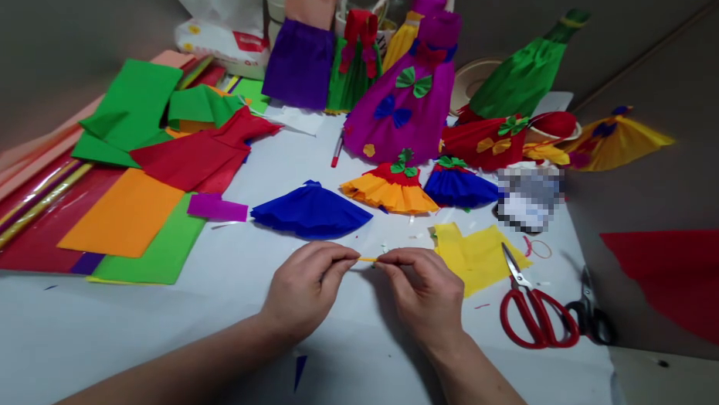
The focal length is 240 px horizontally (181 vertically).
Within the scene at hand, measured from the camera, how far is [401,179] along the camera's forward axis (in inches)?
15.07

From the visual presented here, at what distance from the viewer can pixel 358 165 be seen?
40.7cm

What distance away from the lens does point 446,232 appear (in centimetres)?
34.5

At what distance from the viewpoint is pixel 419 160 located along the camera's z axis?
0.405 metres

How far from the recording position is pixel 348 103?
18.12 inches

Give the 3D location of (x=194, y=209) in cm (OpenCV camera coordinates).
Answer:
(-20.4, 1.3, 29.2)

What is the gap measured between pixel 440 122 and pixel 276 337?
39.3 centimetres

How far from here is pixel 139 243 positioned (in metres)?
0.257

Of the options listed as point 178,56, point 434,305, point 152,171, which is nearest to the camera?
point 434,305

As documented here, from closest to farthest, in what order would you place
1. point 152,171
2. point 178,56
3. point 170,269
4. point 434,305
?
point 434,305
point 170,269
point 152,171
point 178,56

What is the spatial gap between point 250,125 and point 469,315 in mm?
476

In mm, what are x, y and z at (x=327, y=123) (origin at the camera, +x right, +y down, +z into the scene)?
(-60, -194, 454)

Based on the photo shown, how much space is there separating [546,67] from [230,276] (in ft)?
1.768

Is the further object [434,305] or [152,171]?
[152,171]

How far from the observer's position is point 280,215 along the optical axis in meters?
0.270

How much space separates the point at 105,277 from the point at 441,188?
0.439 m

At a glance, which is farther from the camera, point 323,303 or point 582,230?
point 582,230

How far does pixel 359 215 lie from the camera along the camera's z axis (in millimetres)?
320

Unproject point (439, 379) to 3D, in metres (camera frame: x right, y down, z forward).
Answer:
(0.078, 0.229, 0.225)

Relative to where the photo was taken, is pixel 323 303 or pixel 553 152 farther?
pixel 553 152

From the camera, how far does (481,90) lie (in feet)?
1.334

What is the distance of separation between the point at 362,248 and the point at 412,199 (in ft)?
0.398

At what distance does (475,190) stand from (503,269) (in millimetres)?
153
